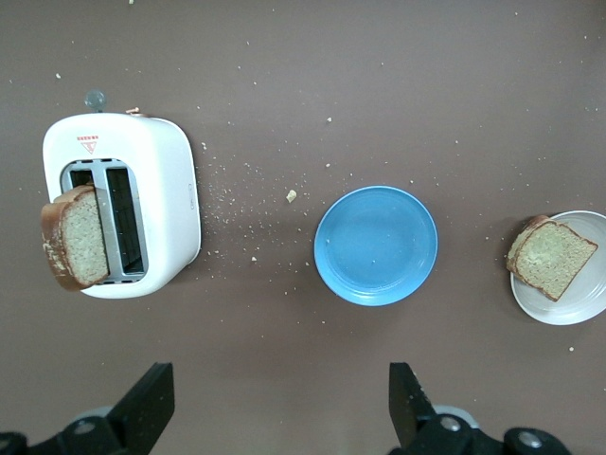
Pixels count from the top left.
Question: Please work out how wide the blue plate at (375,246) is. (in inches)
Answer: 7.7

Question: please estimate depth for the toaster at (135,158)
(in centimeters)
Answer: 41.4

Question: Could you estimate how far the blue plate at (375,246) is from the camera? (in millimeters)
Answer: 602

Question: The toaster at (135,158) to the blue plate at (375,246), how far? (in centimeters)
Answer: 37.5

